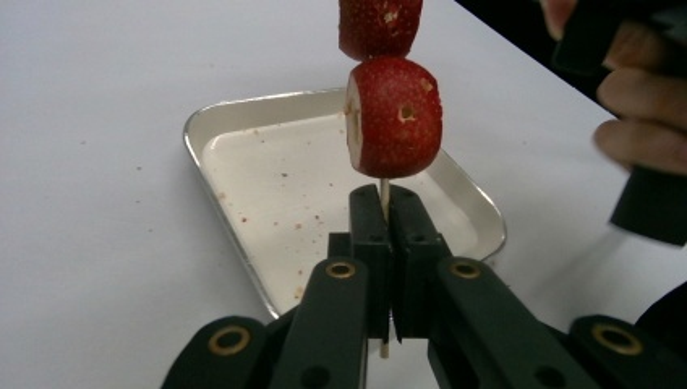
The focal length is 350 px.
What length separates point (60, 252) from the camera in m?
0.144

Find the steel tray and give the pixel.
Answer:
[243,235]

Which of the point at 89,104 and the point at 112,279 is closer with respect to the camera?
the point at 112,279

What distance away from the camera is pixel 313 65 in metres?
0.297

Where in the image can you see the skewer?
(384, 193)

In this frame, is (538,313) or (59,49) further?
(59,49)

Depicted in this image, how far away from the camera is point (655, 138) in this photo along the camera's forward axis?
145mm

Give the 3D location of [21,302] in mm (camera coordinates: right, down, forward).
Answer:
(-119, 40, 129)

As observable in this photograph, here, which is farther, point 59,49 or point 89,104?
point 59,49

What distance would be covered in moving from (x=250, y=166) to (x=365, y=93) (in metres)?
0.132

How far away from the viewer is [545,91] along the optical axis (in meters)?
0.411

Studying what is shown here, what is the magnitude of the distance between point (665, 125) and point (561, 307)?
11.0cm

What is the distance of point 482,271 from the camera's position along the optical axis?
7.0 cm

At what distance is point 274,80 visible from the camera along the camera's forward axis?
0.878ft

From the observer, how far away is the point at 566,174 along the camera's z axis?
0.987 feet

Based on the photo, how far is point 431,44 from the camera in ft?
1.328

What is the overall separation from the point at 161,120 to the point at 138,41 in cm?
8.8

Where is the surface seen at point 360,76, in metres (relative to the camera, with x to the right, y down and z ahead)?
(0.004, -0.028, 0.085)

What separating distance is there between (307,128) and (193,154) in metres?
0.084
